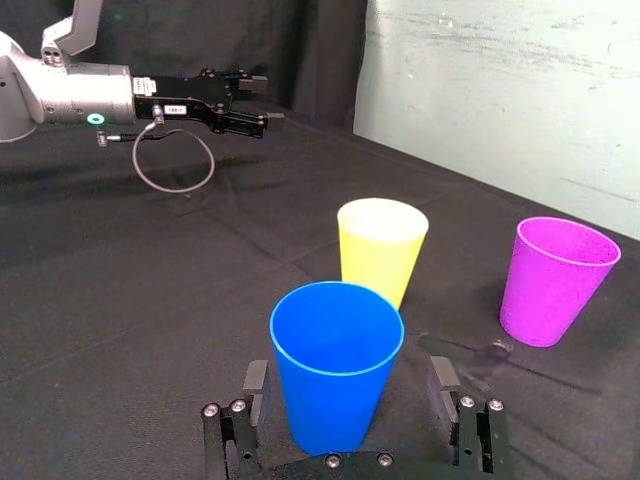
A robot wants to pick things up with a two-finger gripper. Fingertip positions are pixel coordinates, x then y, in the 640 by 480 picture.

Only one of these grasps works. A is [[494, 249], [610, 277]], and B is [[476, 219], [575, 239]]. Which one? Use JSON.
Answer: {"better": "A", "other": "misses"}

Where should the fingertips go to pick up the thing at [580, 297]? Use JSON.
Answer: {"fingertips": [[493, 252], [619, 297]]}

